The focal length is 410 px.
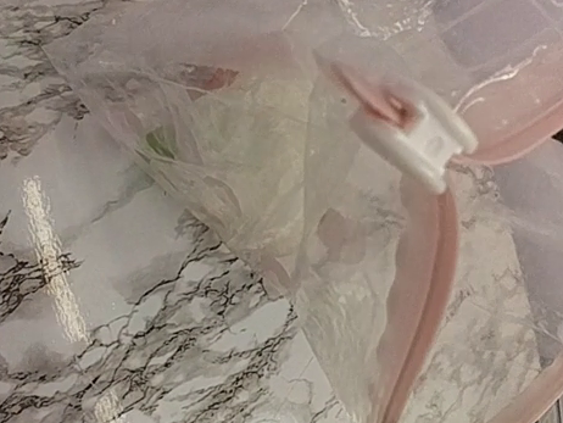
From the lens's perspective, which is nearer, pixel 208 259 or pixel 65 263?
pixel 65 263

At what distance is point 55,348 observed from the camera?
0.22m

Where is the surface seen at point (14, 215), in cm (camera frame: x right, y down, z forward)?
(-17.1, 0.0, 22.6)

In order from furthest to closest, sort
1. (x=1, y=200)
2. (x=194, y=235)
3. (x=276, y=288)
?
(x=276, y=288)
(x=194, y=235)
(x=1, y=200)

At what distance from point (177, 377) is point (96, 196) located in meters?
0.13

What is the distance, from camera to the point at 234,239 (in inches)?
12.15

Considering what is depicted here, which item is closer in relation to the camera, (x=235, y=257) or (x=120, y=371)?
(x=120, y=371)

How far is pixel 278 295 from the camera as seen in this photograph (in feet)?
1.04

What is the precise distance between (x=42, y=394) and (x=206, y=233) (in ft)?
0.53

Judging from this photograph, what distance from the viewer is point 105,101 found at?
0.28 m

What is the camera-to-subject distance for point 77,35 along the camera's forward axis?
271 millimetres

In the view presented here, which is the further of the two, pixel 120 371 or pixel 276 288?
pixel 276 288

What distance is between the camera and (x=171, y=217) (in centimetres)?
28.5

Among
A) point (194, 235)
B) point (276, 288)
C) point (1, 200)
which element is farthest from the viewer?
point (276, 288)

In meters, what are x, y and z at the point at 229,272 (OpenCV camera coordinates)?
(-0.038, 0.045, 0.300)

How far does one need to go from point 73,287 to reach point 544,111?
0.26 m

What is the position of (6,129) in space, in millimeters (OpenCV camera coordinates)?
(-185, -57, 232)

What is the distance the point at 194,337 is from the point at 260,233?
95 millimetres

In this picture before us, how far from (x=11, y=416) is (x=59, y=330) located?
6.5 cm

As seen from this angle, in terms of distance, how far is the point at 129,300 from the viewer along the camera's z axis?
10.06 inches

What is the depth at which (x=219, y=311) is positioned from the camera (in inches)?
11.35

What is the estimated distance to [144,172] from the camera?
28.1 cm

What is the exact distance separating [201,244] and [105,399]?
0.13m
